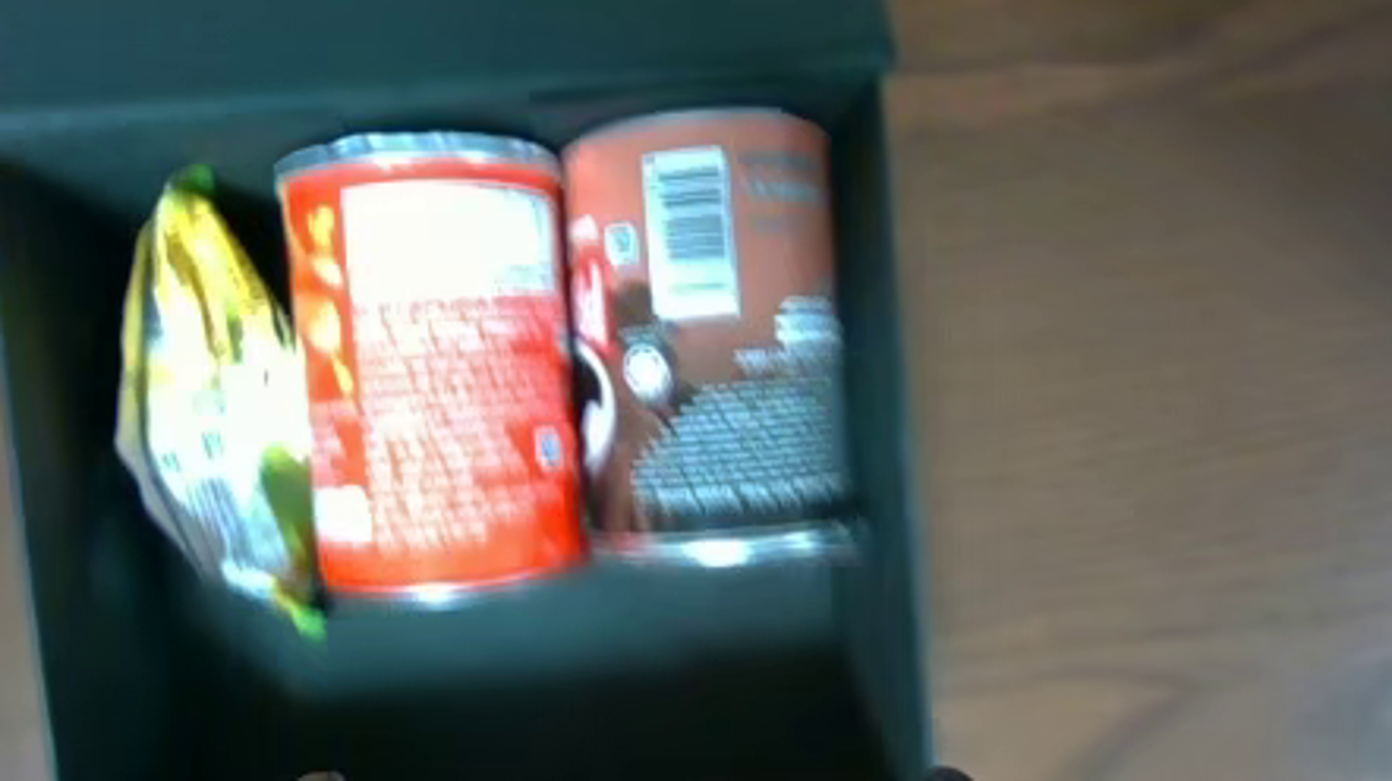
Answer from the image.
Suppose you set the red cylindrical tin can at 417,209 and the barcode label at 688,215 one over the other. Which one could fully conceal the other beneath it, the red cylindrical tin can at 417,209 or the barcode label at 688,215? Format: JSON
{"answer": "the red cylindrical tin can"}
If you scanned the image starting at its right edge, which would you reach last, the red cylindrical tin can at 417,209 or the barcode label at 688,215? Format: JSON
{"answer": "the red cylindrical tin can"}
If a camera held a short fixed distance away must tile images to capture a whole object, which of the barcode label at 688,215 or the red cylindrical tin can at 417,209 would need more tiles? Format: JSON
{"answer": "the red cylindrical tin can"}
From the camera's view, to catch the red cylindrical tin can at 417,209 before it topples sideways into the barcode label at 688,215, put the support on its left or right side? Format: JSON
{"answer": "right"}
